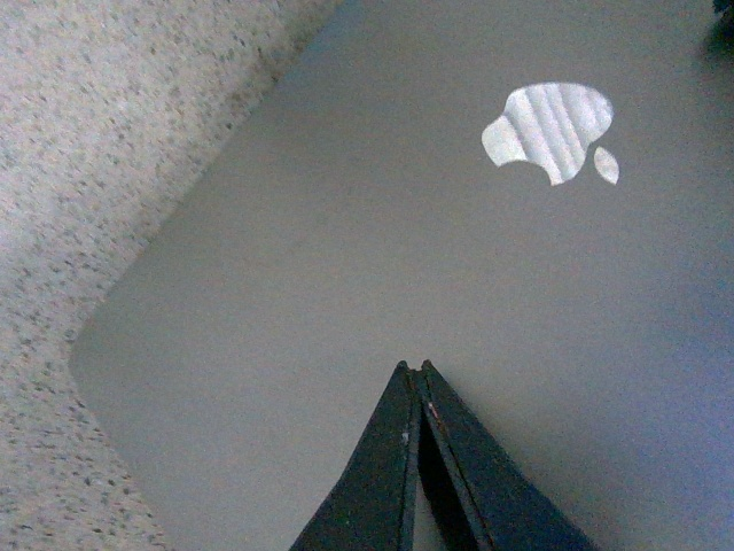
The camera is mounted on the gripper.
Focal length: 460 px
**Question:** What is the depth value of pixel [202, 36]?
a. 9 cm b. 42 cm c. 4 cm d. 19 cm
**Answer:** d. 19 cm

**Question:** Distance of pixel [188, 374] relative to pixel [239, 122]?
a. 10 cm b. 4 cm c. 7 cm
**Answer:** a. 10 cm

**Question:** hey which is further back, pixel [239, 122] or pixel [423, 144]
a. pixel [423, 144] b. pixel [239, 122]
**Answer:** b. pixel [239, 122]

